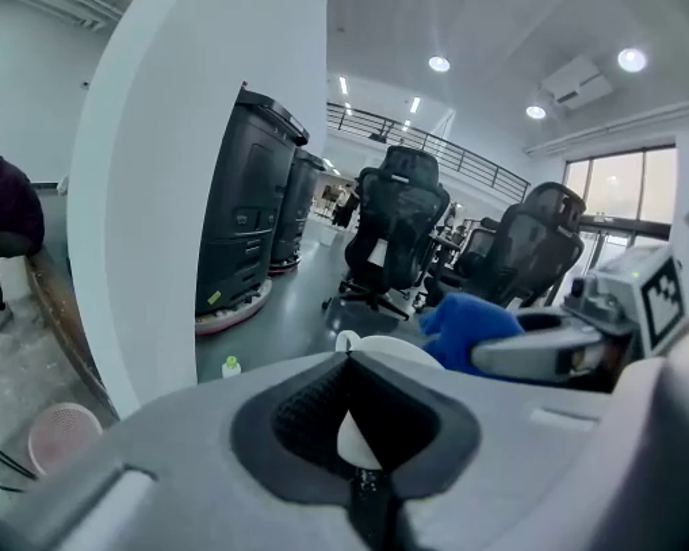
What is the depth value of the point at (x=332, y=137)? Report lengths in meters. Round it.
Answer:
about 4.95 m
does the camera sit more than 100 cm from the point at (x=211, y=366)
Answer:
no
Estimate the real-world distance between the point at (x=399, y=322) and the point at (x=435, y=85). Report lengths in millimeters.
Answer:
about 6217 mm
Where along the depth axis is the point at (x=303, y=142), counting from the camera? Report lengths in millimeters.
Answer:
about 929 mm
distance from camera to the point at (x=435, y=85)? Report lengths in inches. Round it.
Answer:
about 151 in
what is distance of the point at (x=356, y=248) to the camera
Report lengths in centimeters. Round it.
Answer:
about 129 cm
